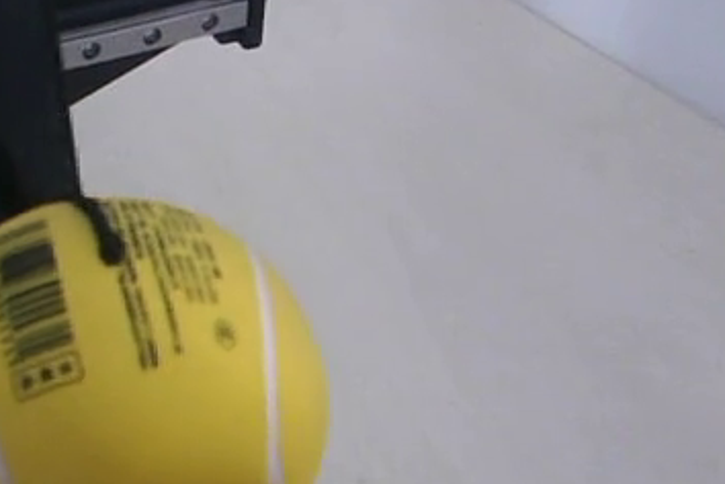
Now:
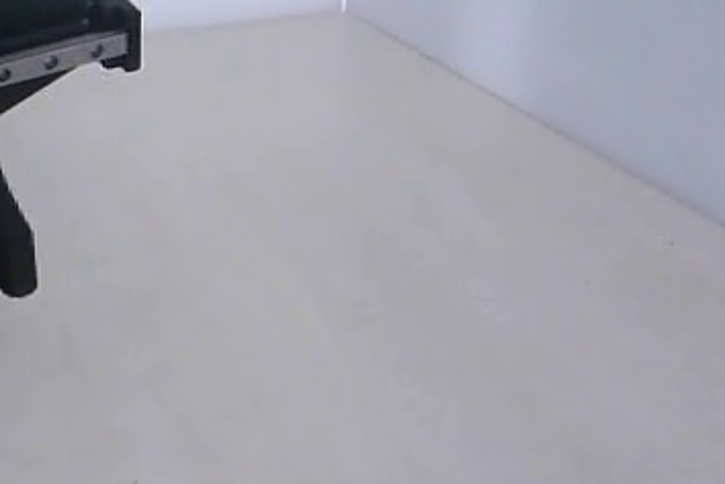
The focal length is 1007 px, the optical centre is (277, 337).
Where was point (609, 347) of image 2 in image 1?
[714, 323]
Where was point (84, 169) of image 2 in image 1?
[147, 104]
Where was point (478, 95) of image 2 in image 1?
[562, 39]
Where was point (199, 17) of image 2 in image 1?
out of view
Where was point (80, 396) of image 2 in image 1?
hidden
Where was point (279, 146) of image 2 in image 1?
[351, 87]
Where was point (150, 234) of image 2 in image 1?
[217, 178]
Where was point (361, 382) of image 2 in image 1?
[446, 350]
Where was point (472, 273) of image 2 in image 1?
[562, 235]
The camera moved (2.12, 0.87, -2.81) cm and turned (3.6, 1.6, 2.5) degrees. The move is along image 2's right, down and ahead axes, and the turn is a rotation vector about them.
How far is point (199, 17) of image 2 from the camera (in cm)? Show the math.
Match in image 1: out of view, so can't triangulate
Depth by eye ≈ 87.2 cm
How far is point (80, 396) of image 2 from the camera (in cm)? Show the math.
Match in image 1: hidden, so can't triangulate
Depth by eye ≈ 43.1 cm
